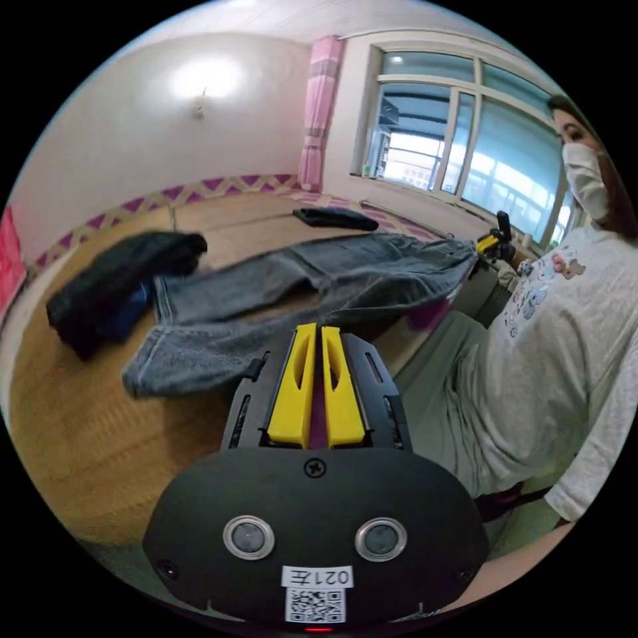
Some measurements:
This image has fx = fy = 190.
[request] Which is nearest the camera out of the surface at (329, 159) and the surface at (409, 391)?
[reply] the surface at (409, 391)
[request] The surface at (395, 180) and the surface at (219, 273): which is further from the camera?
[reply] the surface at (395, 180)
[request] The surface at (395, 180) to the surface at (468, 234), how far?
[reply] approx. 0.933 m
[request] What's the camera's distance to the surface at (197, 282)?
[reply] approx. 0.385 m
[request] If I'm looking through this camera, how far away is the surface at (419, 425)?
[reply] approx. 0.368 m
